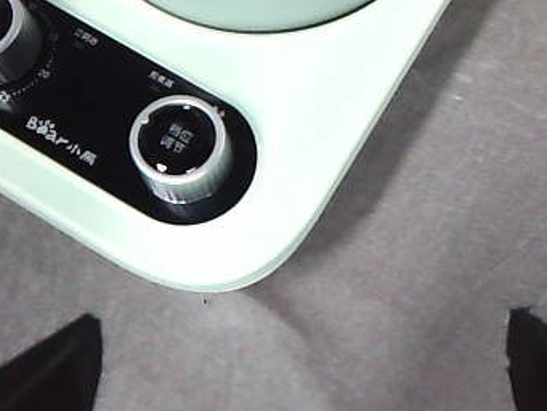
**camera to pixel [307, 296] distance pls
(A) 51.8cm (B) 30.4cm**
B

**Checking: how far is pixel [8, 240] from my camera right now?
(A) 51.6cm (B) 84.5cm (C) 31.5cm (D) 19.2cm**
C

**Taking depth into account, what's the distance between pixel [215, 29] and pixel [307, 296]?
(A) 11.5cm (B) 5.9cm**
A

